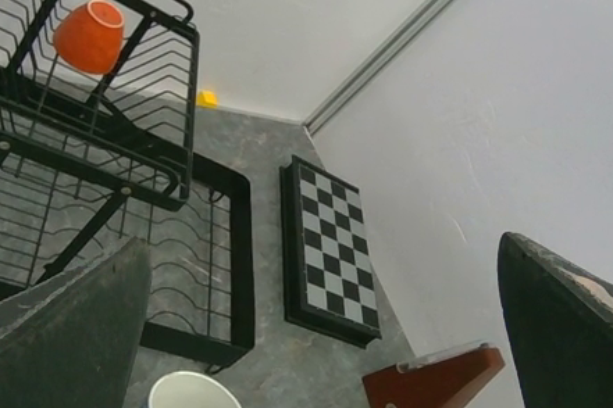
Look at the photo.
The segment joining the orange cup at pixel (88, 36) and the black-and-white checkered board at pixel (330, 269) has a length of 51 cm.
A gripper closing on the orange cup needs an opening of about 6 cm.
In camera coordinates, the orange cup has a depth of 58 cm.
